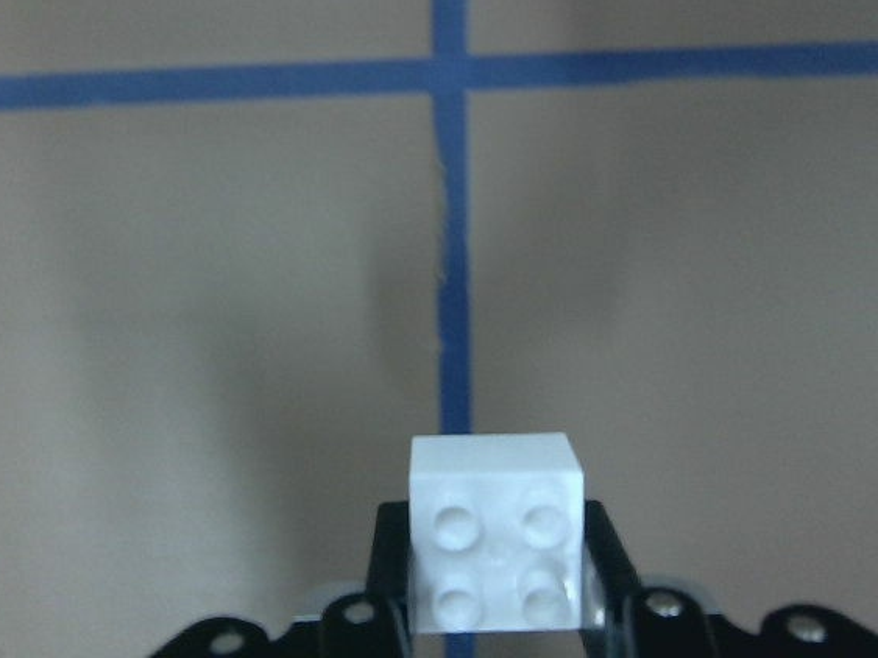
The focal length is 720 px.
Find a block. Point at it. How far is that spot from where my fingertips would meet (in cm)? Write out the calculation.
Where the fingertips would meet: at (489, 546), depth: about 16.0 cm
Block: at (496, 501), depth: about 14.0 cm
Ahead = object depth - fingertip depth = 14.0 - 16.0 = -2.0 cm
Right of the fingertips: about 0.0 cm
Down from the fingertips: about -1.6 cm
Distance = sqrt(ahead^2 + right^2 + down^2) = sqrt((-2.0)^2 + 0.0^2 + (-1.6)^2) = 2.6 cm
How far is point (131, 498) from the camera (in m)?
0.224
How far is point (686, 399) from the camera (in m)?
0.223
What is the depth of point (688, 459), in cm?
22.7
